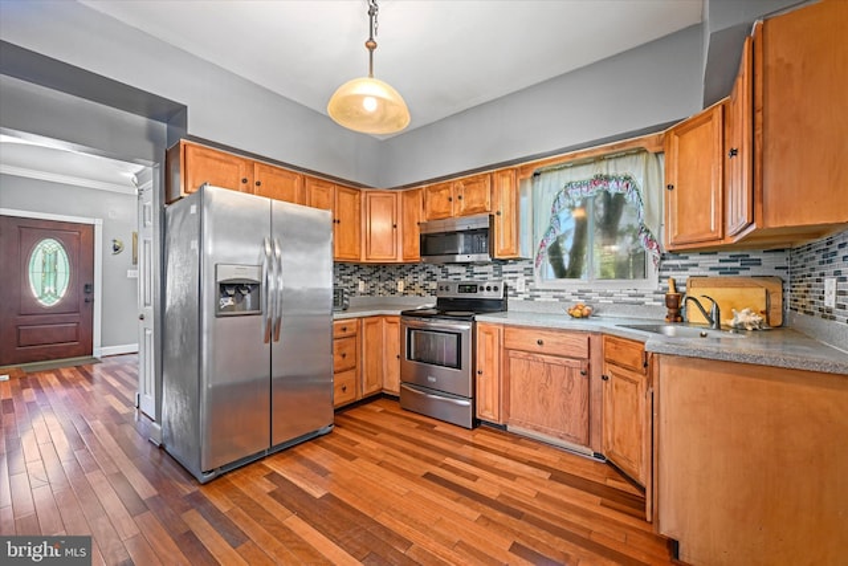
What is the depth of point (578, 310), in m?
2.805
